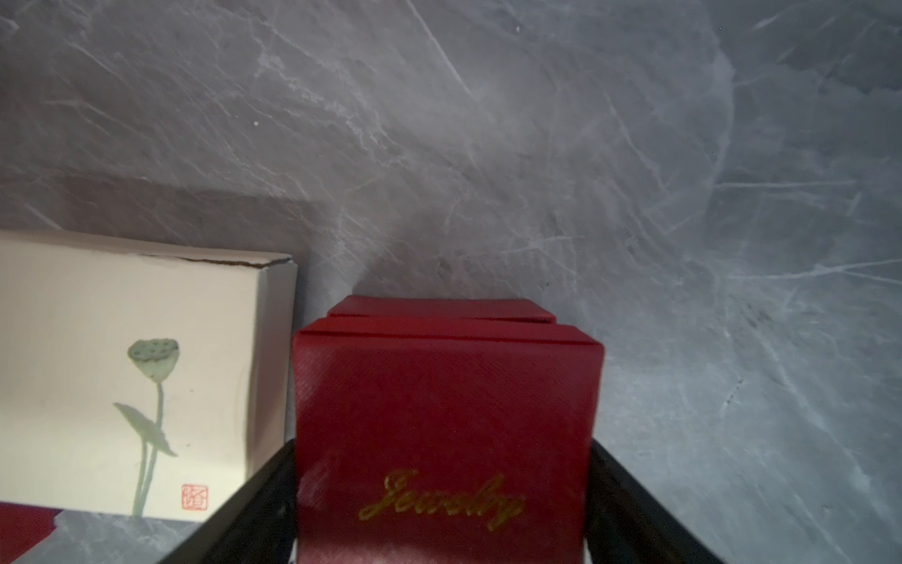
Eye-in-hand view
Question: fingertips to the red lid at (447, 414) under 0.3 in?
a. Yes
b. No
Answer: b

